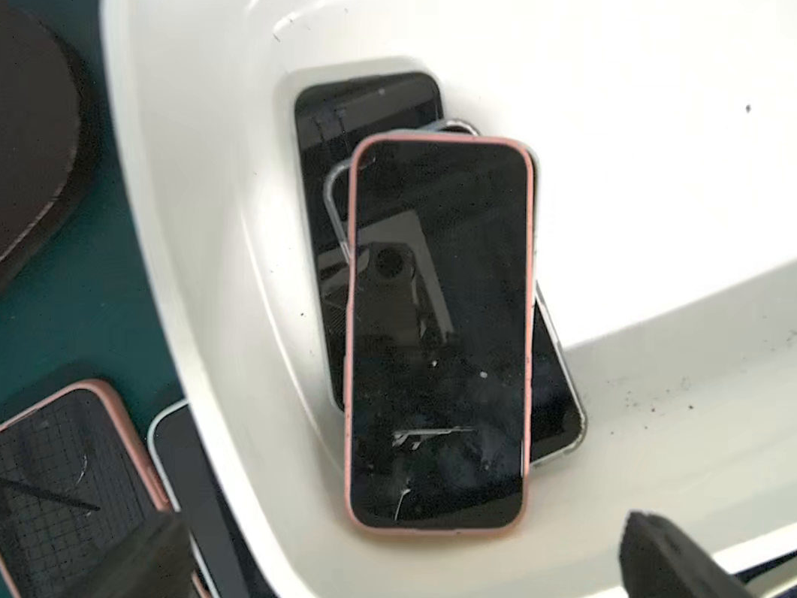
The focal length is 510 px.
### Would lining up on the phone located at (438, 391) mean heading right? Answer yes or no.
yes

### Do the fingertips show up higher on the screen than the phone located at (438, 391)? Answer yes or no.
no

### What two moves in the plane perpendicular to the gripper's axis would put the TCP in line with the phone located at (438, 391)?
right by 12 millimeters, down by 47 millimeters

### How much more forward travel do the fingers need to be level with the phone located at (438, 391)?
96 millimeters

